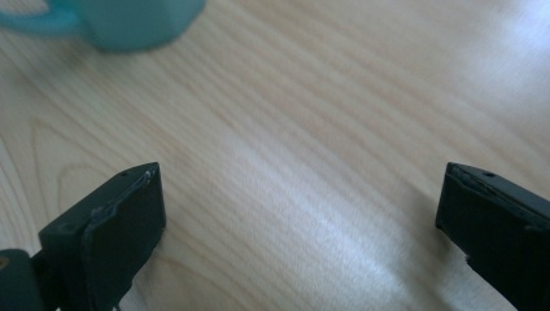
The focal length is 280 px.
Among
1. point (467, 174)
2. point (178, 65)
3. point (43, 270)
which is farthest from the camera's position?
point (178, 65)

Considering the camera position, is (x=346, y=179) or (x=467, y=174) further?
(x=346, y=179)

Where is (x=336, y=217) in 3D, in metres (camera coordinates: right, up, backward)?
(0.022, -0.022, -0.099)

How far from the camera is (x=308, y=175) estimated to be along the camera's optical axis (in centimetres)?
10.6

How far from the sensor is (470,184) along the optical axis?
7.1 cm

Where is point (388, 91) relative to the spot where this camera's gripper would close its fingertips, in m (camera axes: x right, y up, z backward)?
(0.042, 0.035, -0.012)

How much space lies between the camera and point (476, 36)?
0.140 metres

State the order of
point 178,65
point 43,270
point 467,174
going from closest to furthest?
point 43,270 < point 467,174 < point 178,65

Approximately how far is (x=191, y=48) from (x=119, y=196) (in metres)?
0.096

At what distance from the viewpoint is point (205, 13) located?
0.149 meters

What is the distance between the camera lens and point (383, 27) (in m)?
0.143

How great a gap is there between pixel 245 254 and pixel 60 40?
14.1cm

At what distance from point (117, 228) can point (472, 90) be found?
0.477ft

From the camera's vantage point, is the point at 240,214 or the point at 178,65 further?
the point at 178,65

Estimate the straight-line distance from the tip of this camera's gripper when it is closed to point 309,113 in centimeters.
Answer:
2.6

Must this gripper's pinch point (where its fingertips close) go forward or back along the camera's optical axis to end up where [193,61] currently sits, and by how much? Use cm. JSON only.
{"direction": "forward", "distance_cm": 2.1}

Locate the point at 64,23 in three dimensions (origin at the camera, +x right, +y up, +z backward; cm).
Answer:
(-8.6, 5.4, -11.4)

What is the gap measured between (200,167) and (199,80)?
44 millimetres

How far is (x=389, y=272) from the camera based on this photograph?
0.298 ft

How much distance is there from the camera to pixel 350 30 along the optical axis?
0.467 ft

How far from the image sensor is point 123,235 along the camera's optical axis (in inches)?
2.51

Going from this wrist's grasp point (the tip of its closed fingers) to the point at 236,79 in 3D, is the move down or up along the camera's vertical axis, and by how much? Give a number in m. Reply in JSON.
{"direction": "up", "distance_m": 0.041}

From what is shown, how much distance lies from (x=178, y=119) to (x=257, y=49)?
5.2 centimetres

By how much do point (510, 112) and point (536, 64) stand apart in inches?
1.38

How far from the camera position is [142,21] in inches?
4.88

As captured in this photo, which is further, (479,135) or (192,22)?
(192,22)

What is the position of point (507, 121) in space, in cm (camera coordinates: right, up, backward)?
(9.8, 1.4, -11.7)
